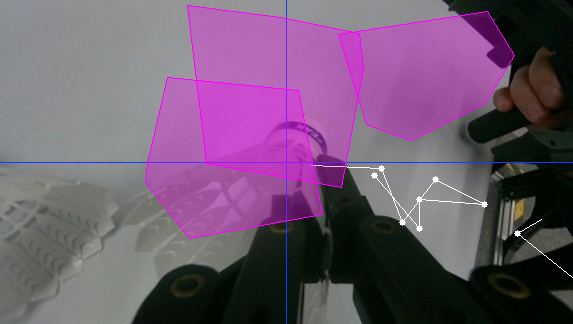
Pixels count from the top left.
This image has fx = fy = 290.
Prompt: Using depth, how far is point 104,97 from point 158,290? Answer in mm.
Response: 158

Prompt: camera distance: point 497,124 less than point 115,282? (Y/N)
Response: N

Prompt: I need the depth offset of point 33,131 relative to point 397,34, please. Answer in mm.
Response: -150

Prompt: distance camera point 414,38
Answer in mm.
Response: 311

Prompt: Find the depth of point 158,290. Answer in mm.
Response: 56

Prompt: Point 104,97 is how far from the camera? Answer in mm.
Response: 174

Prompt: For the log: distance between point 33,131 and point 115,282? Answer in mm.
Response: 91

